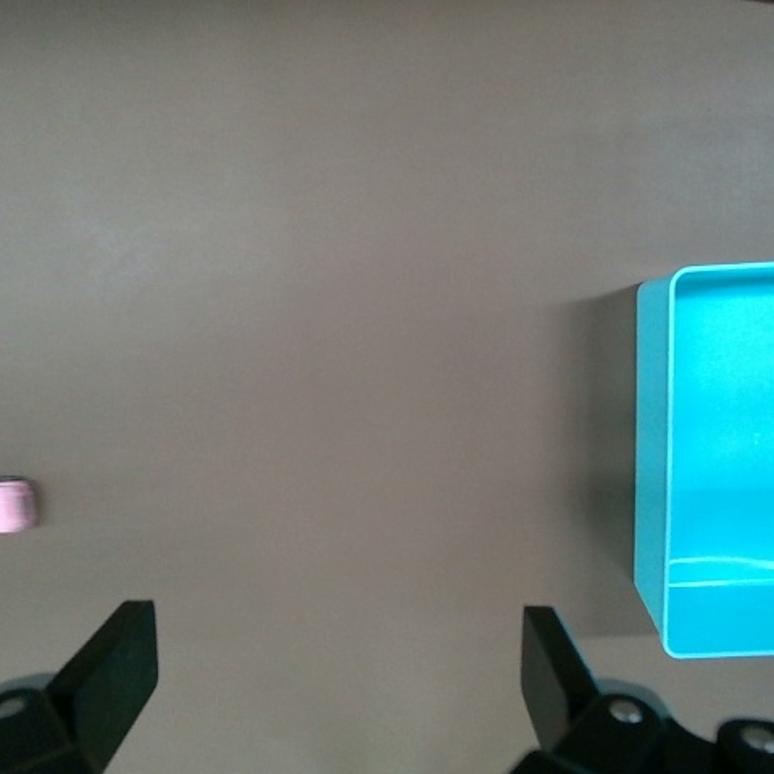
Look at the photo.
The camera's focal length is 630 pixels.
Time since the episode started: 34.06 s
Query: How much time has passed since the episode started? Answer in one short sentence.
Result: 34.06 s have passed since the episode started.
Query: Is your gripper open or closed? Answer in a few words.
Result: It is open.
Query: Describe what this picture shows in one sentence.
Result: Two black gripper fingers reach in from the bottom edge above a plain grey-brown surface, with an empty bright blue bin partly in view on the right and a small pink object at the left edge.
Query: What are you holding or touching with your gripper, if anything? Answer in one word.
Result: Nothing
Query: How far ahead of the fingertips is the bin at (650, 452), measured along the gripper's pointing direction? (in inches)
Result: 14.5 inches
